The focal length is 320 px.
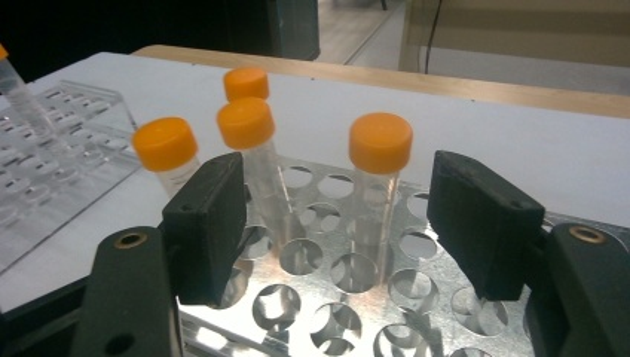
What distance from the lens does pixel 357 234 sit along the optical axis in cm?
13.9

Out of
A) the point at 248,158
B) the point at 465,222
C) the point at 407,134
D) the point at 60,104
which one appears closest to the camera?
the point at 465,222

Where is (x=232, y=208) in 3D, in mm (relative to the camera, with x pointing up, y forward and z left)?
(-8, 88, 22)

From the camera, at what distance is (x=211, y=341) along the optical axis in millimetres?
119

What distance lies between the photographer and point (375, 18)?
2959mm

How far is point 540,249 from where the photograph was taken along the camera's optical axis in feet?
0.235

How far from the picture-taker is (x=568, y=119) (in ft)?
1.100

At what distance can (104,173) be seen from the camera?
29.9 cm

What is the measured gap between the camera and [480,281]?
8.0 centimetres

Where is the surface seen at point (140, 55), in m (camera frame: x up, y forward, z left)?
(0.226, 0.592, 0.321)

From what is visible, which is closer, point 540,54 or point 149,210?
point 149,210

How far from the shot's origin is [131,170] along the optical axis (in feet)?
0.998

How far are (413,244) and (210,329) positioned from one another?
0.088 m

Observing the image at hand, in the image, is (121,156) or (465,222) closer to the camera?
(465,222)

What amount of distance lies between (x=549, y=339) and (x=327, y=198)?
10.9 cm

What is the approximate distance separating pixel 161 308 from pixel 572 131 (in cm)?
39.4

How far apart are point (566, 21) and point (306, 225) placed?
150.9 cm
